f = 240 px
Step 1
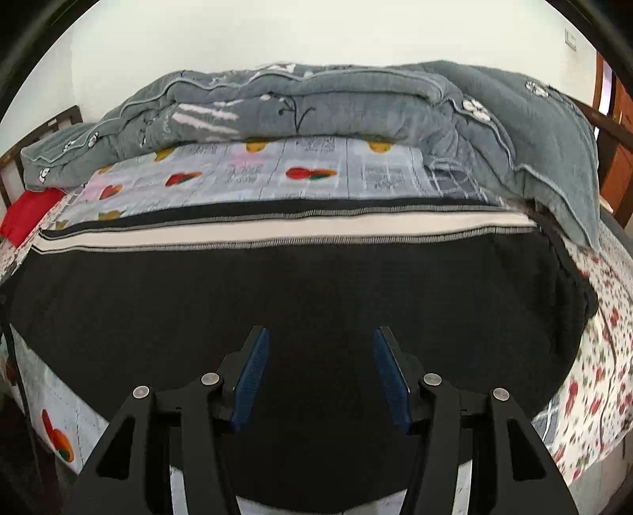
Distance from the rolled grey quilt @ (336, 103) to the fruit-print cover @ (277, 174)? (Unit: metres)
approx 0.176 m
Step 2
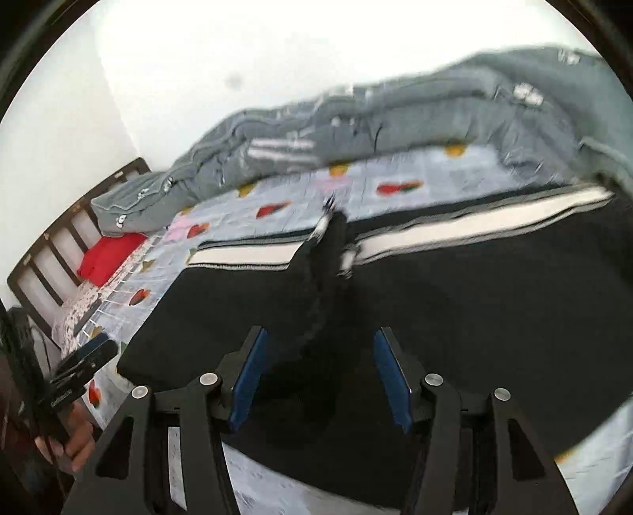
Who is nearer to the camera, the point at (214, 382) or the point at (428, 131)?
Looks like the point at (214, 382).
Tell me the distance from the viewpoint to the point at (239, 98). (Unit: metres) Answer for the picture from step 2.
Estimated at 0.690 m.
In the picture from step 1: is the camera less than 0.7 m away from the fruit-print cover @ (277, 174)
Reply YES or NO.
YES
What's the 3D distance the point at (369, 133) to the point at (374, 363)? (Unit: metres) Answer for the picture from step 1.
About 0.414 m apart.
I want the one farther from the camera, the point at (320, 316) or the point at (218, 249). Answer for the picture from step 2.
It's the point at (218, 249).
